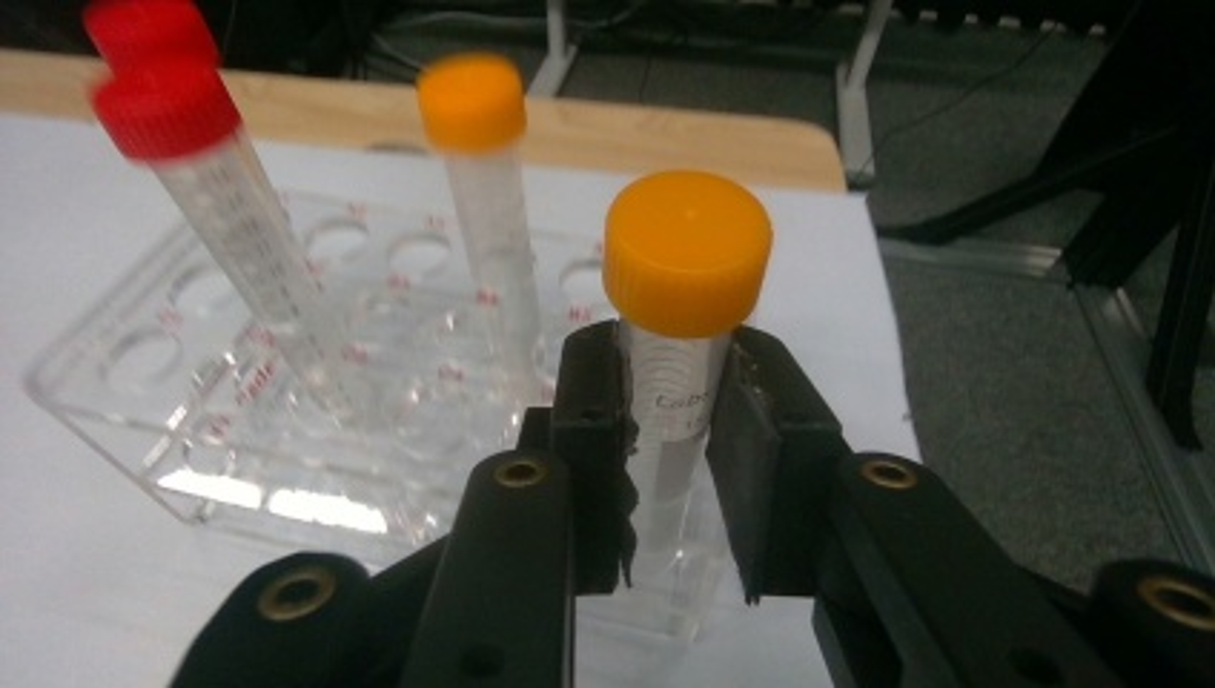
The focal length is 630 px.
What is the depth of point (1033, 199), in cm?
106.3
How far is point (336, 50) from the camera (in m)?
1.529
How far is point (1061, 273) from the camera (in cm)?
115.8
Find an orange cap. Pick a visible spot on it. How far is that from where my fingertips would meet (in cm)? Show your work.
Where the fingertips would meet: pixel (655, 379), depth ≈ 11.2 cm
Orange cap: pixel (689, 225), depth ≈ 6.3 cm
Forward = object depth - fingertip depth = 6.3 - 11.2 = -4.9 cm
Right of the fingertips ≈ 0.0 cm
Down from the fingertips ≈ -1.9 cm
Total distance = √(forward² + right² + down²) = √((-4.9)² + 0.0² + (-1.9)²) = 5.3 cm
